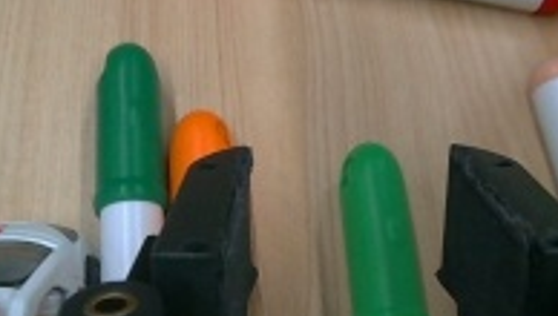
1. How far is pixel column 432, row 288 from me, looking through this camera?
approximately 0.151 m
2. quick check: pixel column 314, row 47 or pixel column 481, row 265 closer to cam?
pixel column 481, row 265
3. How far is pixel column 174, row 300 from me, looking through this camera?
approximately 0.072 m
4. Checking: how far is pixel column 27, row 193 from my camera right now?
approximately 0.158 m
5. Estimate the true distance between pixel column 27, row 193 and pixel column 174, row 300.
approximately 0.100 m
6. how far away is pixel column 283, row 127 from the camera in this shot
approximately 0.170 m
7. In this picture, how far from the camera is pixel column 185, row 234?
approximately 0.075 m
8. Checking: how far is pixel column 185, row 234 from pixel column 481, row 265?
approximately 0.040 m
